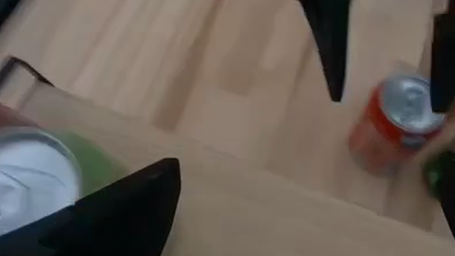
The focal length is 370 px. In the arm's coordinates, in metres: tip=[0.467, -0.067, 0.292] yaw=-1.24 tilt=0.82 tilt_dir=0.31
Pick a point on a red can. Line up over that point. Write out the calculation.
Red can: at (397, 122)
Going straight down, the gripper lands at: (290, 245)
Offset right in the picture ≈ 0.087 m
Offset up in the picture ≈ 0.096 m
Picture right, in the arm's axes = (cos(yaw), sin(yaw)) = (cos(-1.24), sin(-1.24)) = (0.325, -0.946)
Picture up, in the arm's axes = (-sin(yaw), cos(yaw)) = (0.946, 0.325)
Move = offset right × picture right + offset up × picture up = 0.087 × (0.325, -0.946) + 0.096 × (0.946, 0.325) = (0.119, -0.051) m
New position = tip + move = (0.467, -0.067) + (0.119, -0.051) = (0.586, -0.118) m
Distance to move = √(0.119² + (-0.051)²) = 0.129 m
Lined up before the move (within 0.02 m)? 0.129 ≥ 0.02, so no
